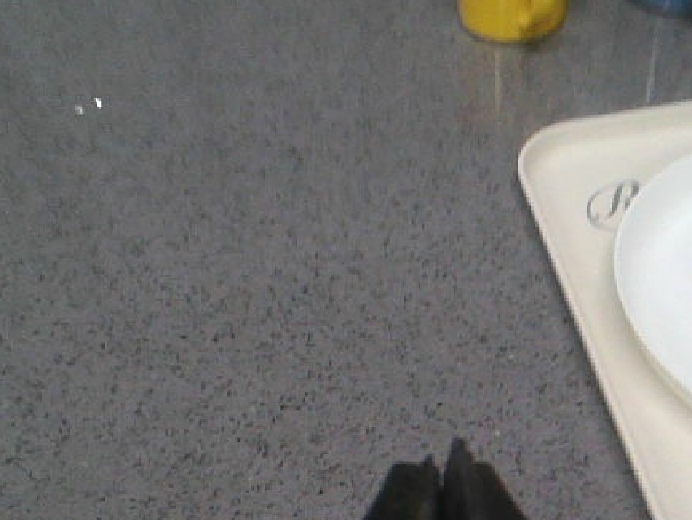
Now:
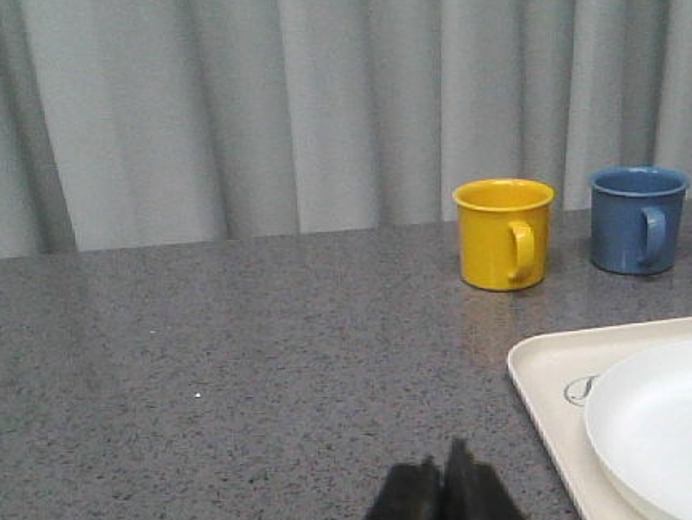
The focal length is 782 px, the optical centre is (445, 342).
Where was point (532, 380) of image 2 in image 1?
[548, 190]
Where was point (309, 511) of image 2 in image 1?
[285, 382]
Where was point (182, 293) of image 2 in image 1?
[111, 47]
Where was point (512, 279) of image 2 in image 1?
[524, 27]
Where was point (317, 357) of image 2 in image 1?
[283, 151]
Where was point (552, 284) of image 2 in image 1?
[573, 29]
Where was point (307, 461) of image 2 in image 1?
[280, 311]
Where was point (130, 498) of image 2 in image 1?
[73, 362]
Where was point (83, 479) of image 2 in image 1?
[16, 334]
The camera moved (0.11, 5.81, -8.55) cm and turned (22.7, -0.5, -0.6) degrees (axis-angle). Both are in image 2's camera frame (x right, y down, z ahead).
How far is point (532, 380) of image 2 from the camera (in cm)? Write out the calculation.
Match in image 1: (548, 190)
Lens distortion: small
Corrected for the turn = (548, 190) rotated by (-22.7, 0.5, 0.6) degrees = (555, 505)
Shift in y = 505 - 380 = 125 px
Pixels from centre = 505 - 342 = 163 px
Depth = (focal length * move down - pixels from centre * move ahead) / shift = (782 * 5.81 - 163 * (-8.55)) / 125 = (4543.42 - (-1393.65)) / 125 = 5937.07 / 125 = 47.5 cm
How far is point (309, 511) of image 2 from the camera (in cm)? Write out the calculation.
Match in image 1: (285, 382)
Lens distortion: small
Corrected for the turn = (285, 382) rotated by (-22.7, 0.5, 0.6) degrees = (273, 715)
Shift in y = 715 - 511 = 204 px
Pixels from centre = 715 - 342 = 373 px
Depth = (focal length * move down - pixels from centre * move ahead) / shift = (782 * 5.81 - 373 * (-8.55)) / 204 = (4543.42 - (-3189.15)) / 204 = 7732.57 / 204 = 37.9 cm
